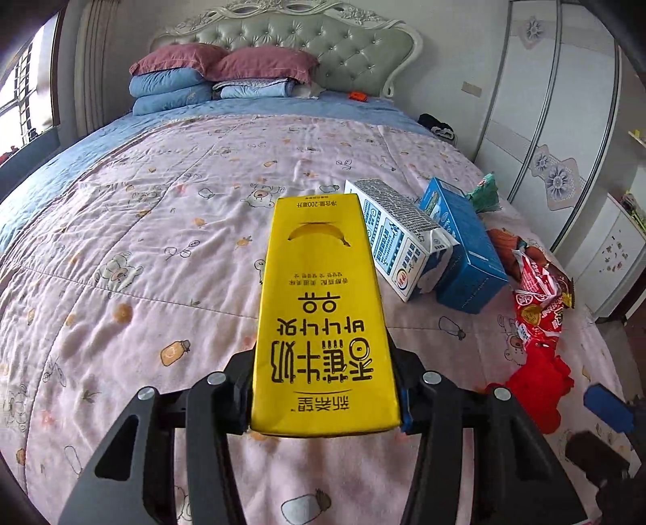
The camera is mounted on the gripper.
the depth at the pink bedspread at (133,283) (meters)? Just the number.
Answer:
0.169
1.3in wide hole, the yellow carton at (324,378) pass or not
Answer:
No.
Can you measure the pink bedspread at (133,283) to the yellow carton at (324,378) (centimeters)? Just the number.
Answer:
19.1
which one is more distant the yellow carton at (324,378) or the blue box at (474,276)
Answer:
blue box
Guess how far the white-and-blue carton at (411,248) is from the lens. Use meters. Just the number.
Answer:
0.163
